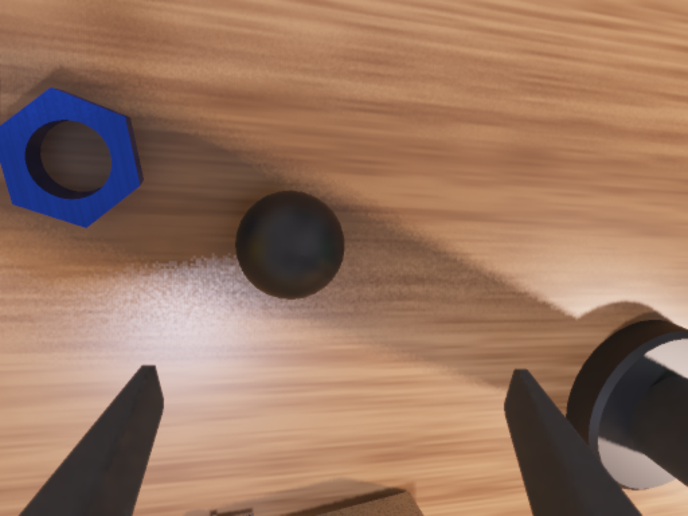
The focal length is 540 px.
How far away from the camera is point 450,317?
0.819ft

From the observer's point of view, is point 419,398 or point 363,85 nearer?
point 363,85

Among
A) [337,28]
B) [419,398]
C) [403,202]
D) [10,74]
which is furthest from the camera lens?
[419,398]

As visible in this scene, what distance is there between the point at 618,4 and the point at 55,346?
271 millimetres

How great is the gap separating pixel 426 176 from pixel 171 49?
0.111m

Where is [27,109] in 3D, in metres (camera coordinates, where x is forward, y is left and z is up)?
(0.165, 0.096, 0.045)

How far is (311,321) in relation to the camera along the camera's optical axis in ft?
0.756

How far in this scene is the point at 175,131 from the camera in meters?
0.197

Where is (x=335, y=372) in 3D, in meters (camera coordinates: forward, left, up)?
(0.239, 0.004, -0.051)

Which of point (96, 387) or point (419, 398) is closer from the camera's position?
point (96, 387)

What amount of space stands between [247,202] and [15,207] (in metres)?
0.080

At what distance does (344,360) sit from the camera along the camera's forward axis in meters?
0.239

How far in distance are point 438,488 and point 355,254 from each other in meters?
0.131

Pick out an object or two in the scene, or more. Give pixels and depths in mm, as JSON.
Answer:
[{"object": "nut", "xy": [31, 168], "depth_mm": 173}, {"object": "ball", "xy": [289, 245], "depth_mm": 179}]

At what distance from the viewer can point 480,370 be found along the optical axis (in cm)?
26.1

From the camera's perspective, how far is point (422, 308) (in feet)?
0.801

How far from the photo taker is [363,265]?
231 millimetres

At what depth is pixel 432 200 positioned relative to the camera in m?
0.233
